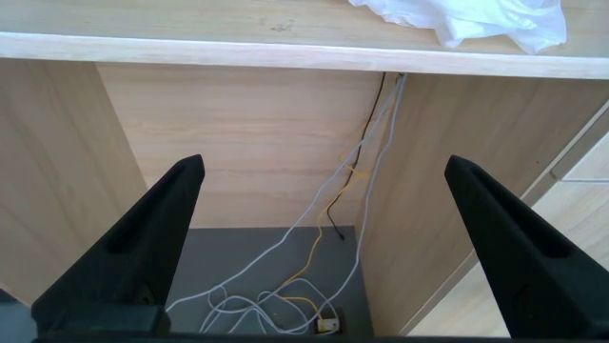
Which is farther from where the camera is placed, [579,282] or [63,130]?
[63,130]

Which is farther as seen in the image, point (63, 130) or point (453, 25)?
point (63, 130)

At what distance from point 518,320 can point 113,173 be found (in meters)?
0.869

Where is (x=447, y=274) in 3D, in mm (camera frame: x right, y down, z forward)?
(282, 174, 598)

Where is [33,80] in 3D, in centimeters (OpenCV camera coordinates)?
(-45.3, -17.8, 53.6)

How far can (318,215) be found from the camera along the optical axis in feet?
3.794

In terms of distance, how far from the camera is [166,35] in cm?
23.4

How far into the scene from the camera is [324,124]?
2.806 ft

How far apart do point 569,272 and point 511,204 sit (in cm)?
2.9

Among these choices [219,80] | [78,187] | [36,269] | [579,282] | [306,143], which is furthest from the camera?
[306,143]

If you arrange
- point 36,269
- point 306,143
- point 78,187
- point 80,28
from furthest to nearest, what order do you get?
point 306,143 > point 78,187 > point 36,269 > point 80,28

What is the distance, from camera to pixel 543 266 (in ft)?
0.259

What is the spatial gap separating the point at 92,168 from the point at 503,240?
799mm

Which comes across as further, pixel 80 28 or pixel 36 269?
pixel 36 269

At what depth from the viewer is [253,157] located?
93.3cm

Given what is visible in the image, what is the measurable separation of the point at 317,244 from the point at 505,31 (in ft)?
3.261

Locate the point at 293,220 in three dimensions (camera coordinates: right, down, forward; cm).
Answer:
(-2.4, 13.9, 117.9)

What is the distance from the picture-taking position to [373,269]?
1.004 meters

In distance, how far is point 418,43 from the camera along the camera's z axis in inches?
10.23

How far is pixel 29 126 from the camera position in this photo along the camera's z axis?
53.2cm

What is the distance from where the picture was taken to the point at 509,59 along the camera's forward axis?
26.8 centimetres

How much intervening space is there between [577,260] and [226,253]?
1.116 meters

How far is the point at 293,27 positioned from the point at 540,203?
0.389 meters
